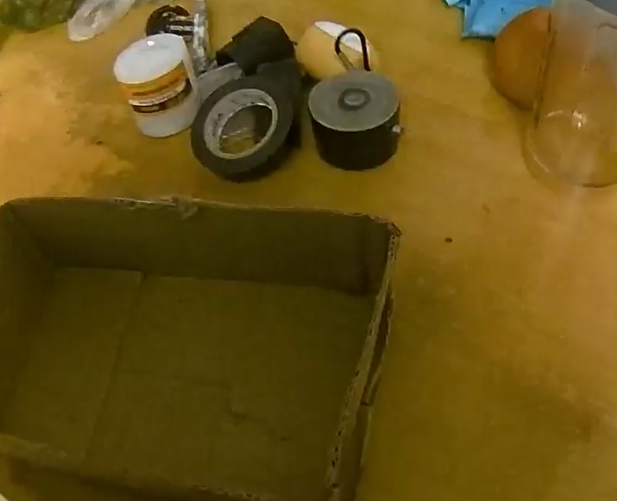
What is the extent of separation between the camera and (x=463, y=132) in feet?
1.312

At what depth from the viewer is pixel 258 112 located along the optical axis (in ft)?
1.342

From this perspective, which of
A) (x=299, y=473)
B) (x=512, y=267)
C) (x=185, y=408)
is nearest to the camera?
(x=299, y=473)

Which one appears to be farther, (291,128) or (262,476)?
(291,128)

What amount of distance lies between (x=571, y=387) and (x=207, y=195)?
0.846 ft

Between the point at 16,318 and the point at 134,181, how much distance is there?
0.132 metres

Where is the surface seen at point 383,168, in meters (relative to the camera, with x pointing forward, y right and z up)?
(0.388, 0.048, 0.055)

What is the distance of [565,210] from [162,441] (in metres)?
0.280

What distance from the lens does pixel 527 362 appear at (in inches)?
11.78

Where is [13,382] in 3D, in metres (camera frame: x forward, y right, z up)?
(0.327, -0.185, -0.070)

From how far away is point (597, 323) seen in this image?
306 mm

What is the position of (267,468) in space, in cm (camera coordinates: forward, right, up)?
(28.2, -2.3, -10.8)

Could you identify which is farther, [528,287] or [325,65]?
[325,65]

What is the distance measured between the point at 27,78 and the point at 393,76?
358 millimetres

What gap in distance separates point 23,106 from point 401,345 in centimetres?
41.9

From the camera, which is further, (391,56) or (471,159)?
(391,56)

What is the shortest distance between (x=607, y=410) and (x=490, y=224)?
0.134m

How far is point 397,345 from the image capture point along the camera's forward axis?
31.5cm

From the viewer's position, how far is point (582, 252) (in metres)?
0.334

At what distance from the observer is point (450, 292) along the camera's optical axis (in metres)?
0.329

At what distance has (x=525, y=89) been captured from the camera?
0.386 m

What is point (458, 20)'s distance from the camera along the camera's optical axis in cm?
48.2

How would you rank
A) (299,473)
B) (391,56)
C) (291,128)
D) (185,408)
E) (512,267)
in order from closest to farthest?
(299,473), (185,408), (512,267), (291,128), (391,56)
